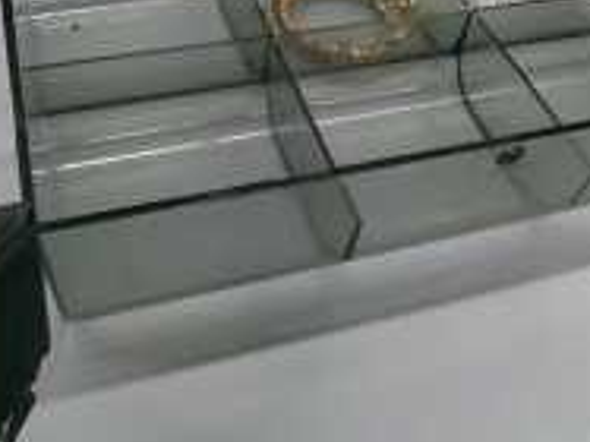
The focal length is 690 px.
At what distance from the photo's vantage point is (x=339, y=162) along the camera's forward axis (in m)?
0.182

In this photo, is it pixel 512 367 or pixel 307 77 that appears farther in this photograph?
pixel 307 77

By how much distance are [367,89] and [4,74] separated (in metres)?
0.104

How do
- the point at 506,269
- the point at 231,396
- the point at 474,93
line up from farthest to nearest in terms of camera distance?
the point at 474,93 > the point at 506,269 > the point at 231,396

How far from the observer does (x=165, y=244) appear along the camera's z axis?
125 mm

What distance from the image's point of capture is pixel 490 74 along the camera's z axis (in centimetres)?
18.4

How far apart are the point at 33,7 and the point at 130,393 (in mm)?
127

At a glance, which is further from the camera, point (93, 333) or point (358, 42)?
point (358, 42)

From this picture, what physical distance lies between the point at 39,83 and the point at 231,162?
0.168 feet

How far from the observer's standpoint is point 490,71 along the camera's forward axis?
0.184 metres

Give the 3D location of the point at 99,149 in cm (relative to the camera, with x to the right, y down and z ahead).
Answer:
(-5.1, -1.9, 17.6)

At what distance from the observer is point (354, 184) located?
12.8 centimetres

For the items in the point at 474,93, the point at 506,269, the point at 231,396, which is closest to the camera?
the point at 231,396

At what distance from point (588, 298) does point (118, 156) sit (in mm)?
122

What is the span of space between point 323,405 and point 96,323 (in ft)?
0.172

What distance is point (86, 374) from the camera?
14.4 centimetres

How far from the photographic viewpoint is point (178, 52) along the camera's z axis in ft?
0.553

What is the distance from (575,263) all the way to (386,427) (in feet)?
0.222

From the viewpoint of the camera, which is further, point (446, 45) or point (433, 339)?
point (446, 45)

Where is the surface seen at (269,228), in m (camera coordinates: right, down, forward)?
(-0.005, 0.001, 0.132)

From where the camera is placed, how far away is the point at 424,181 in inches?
5.34

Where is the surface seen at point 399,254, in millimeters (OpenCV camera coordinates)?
(25, 8, 171)

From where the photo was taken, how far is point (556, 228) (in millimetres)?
180
